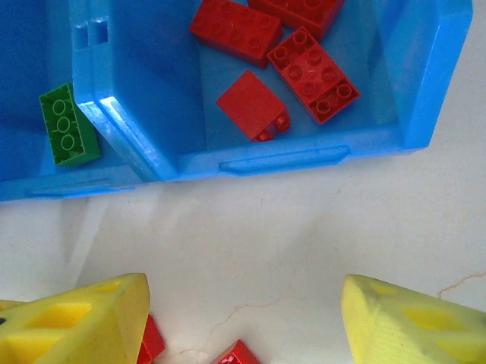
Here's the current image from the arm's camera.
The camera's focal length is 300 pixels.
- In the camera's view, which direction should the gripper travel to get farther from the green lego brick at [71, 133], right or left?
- Right.
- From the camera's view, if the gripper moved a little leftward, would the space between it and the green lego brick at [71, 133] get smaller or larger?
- Smaller.
